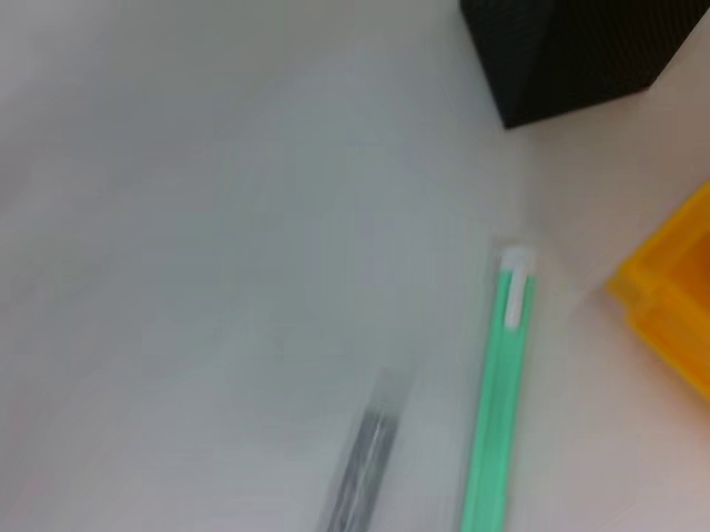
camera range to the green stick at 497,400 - 11 inches
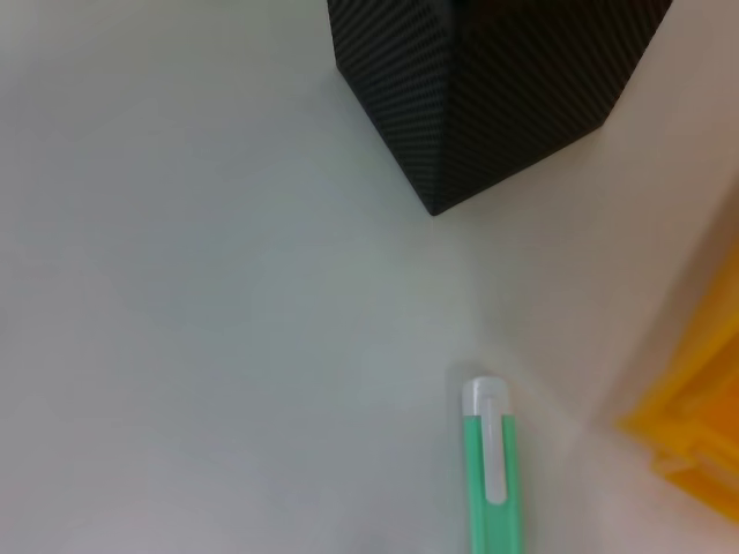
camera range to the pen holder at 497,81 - 7 inches
